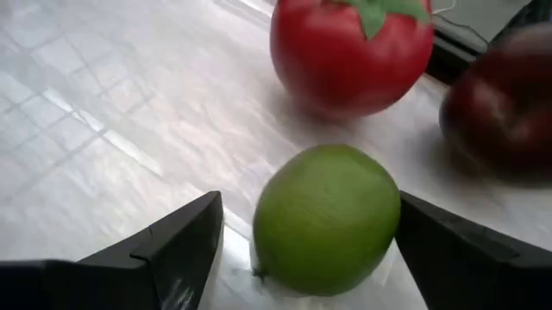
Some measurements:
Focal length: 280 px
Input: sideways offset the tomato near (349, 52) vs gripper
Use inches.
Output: right: 0.6
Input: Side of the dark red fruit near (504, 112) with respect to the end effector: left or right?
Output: right
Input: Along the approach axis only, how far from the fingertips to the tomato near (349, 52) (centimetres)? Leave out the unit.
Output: 1.8
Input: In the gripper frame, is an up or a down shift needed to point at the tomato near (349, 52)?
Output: up
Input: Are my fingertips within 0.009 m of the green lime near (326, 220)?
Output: No.
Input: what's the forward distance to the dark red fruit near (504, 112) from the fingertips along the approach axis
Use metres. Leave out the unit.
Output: 0.011
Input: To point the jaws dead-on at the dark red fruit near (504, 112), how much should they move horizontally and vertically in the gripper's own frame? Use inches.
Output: right: 3.0, up: 1.4
